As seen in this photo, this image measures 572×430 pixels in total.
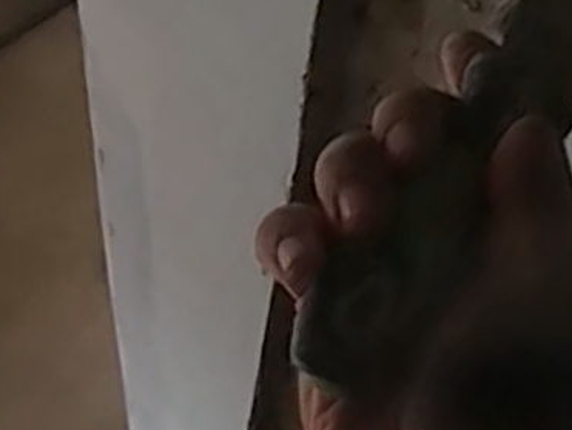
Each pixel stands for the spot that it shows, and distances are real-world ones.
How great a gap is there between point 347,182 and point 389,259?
0.02m

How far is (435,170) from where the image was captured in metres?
0.26

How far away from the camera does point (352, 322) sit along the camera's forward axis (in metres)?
0.25

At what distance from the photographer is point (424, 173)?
25.8 centimetres

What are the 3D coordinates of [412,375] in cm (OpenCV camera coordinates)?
(3.3, 4.2, 24.7)

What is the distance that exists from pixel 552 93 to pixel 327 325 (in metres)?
0.09

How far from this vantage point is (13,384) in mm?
2474

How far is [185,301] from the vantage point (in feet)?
2.76

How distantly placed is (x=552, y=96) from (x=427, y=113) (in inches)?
1.41

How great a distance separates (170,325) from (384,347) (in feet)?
2.08

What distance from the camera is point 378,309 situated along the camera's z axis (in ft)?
0.81

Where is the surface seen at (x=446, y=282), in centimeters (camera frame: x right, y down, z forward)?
(4.1, 1.8, 24.8)

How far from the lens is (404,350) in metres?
0.25

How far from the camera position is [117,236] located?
2.616 feet

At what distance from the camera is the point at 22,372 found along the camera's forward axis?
248.3 centimetres

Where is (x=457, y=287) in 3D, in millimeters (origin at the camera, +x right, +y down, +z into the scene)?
(44, 19, 248)
